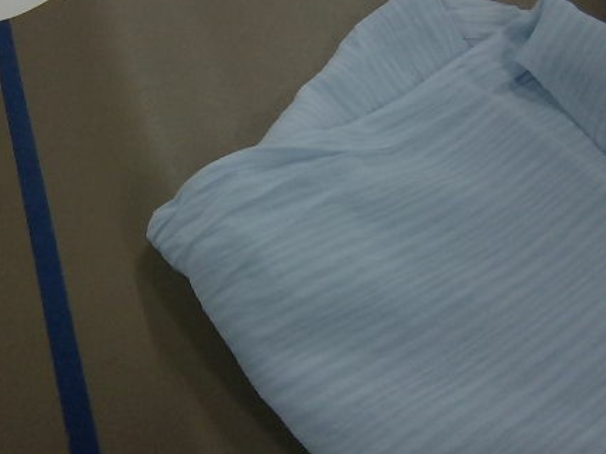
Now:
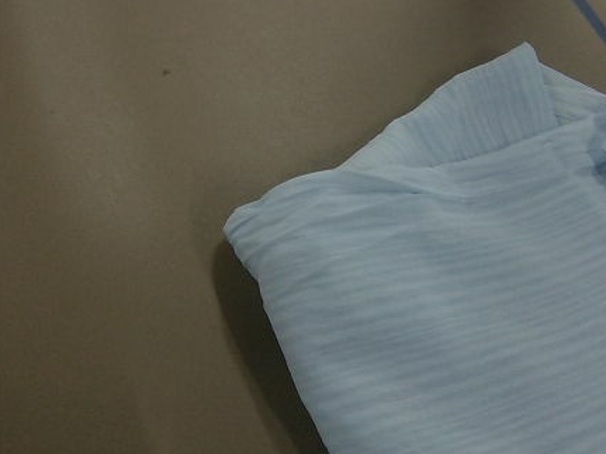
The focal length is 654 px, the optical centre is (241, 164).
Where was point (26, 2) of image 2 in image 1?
[138, 77]
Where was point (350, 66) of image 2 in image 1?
hidden
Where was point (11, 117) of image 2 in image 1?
[141, 208]
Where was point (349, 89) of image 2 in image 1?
hidden
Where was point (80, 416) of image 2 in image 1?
out of view
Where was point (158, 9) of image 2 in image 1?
[274, 70]
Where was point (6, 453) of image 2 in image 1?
out of view
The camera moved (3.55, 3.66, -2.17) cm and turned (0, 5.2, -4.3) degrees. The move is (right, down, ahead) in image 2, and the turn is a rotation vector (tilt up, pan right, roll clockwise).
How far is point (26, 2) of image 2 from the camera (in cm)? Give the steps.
In image 1: (138, 77)
Lens distortion: small
With the camera's turn undone = (138, 77) rotated by (0, -5.2, 4.3) degrees = (83, 66)
Disparity in y = 66 - 2 = 64 px
Pixels from centre = 66 - 164 = -98 px
Depth = (focal length * move down - pixels from centre * move ahead) / disparity = (654 * 3.66 - (-98) * (-2.17)) / 64 = (2393.64 - 212.66) / 64 = 2180.98 / 64 = 34.1 cm
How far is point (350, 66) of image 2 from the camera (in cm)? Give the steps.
In image 1: hidden, so can't triangulate
Depth ~ 35.6 cm
